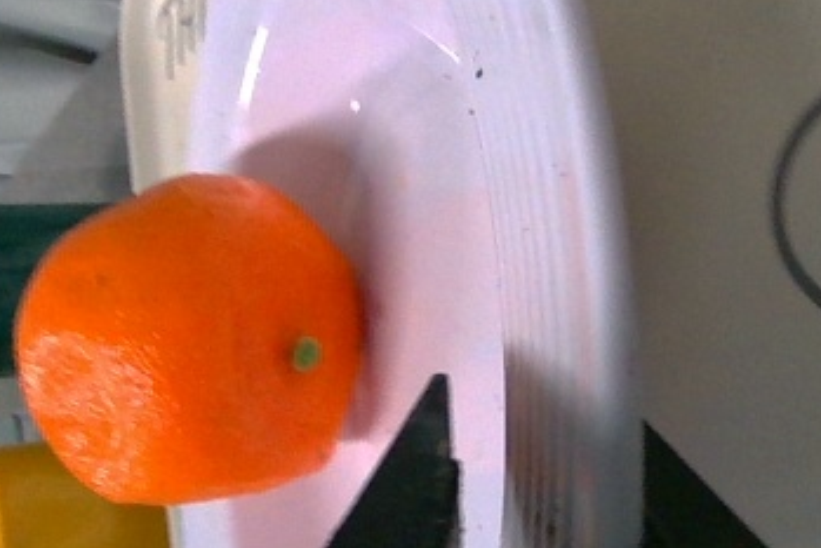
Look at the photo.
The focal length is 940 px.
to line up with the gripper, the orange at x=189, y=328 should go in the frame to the right.
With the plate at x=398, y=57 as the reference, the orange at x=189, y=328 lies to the left in the picture.
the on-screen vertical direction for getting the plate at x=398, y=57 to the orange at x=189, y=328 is down
